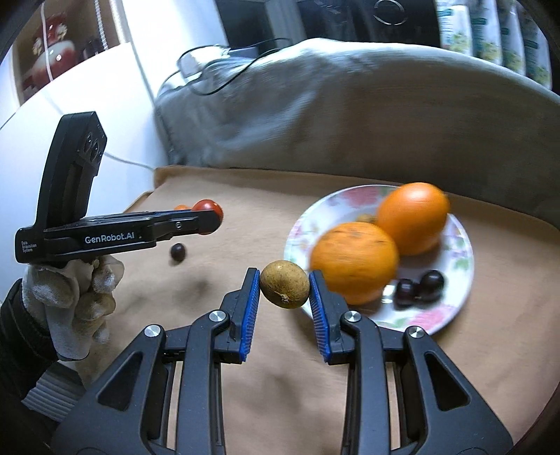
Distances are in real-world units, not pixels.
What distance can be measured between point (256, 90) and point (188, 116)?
188 mm

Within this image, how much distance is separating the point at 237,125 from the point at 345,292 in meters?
0.275

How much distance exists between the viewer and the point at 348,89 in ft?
0.621

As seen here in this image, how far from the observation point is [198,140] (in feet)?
1.305

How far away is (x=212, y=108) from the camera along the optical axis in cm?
30.4

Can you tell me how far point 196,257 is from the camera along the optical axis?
0.869 feet

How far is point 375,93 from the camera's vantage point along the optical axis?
18.0cm

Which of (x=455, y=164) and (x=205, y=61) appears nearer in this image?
(x=455, y=164)

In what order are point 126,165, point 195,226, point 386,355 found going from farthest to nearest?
point 126,165 > point 195,226 > point 386,355

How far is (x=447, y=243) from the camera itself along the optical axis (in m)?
0.163

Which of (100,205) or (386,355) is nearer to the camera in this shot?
(386,355)

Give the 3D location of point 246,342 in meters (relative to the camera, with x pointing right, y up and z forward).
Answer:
(-0.013, -0.045, 0.071)

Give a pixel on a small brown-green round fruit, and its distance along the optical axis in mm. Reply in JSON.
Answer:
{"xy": [284, 284], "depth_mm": 105}

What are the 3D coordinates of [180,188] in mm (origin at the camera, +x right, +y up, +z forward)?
(-214, 69, 419)

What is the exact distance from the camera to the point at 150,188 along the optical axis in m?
0.460

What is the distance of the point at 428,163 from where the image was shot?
0.661ft

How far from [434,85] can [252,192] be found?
0.954 ft

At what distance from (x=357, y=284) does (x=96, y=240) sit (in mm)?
168
